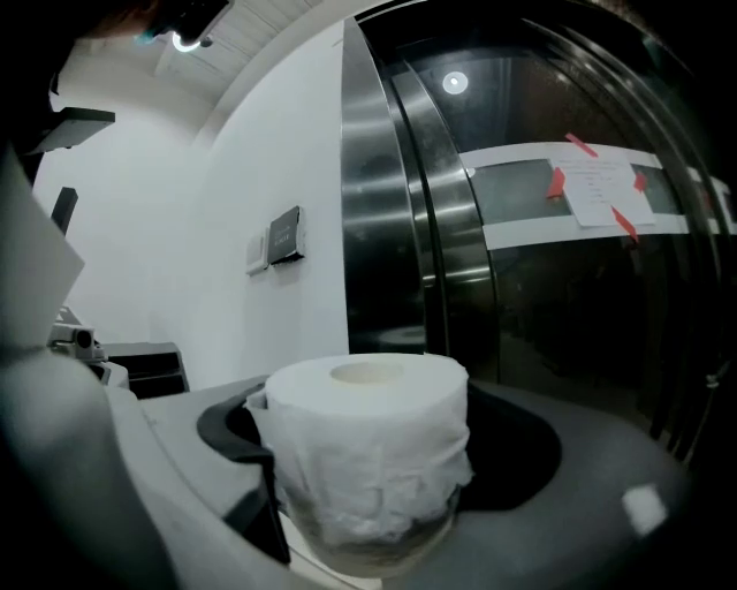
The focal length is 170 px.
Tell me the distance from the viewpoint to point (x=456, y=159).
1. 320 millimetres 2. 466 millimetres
1. 320 millimetres
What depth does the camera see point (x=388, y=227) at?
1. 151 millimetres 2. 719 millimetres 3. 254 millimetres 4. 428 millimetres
1. 151 millimetres
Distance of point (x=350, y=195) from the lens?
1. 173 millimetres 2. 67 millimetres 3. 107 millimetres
1. 173 millimetres
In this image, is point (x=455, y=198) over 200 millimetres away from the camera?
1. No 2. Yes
2. Yes
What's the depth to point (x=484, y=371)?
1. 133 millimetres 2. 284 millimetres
2. 284 millimetres
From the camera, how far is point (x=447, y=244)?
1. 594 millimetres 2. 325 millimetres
2. 325 millimetres
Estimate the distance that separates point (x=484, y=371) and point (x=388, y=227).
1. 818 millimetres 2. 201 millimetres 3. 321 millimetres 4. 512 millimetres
3. 321 millimetres
